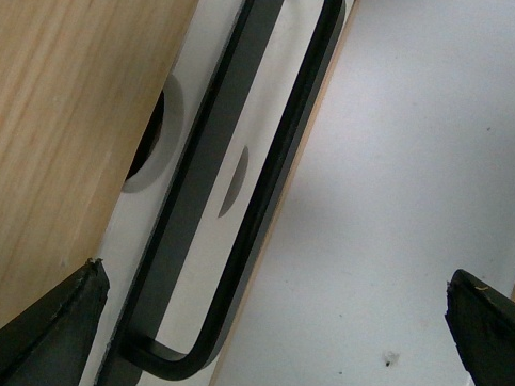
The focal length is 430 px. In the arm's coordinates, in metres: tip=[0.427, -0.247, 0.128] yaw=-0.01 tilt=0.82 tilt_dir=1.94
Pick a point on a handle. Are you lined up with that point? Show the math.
Handle: at (311, 74)
Where the gripper would land if it went straight down: (350, 273)
Error right in the image ≈ 0.003 m
Error up in the image ≈ 0.070 m
Image right, in the arm's axes = (cos(yaw), sin(yaw)) = (cos(-0.01), sin(-0.01)) = (1.000, -0.010)
Image up, in the arm's axes = (-sin(yaw), cos(yaw)) = (0.010, 1.000)
Move = error right × image right + error up × image up = 0.003 × (1.000, -0.010) + 0.070 × (0.010, 1.000) = (0.004, 0.070) m
Target = tip + move = (0.427, -0.247) + (0.004, 0.070) = (0.431, -0.177) m
Distance to move = √(0.004² + 0.070²) = 0.070 m
Lined up (within 0.02 m)? 0.070 ≥ 0.02, so no
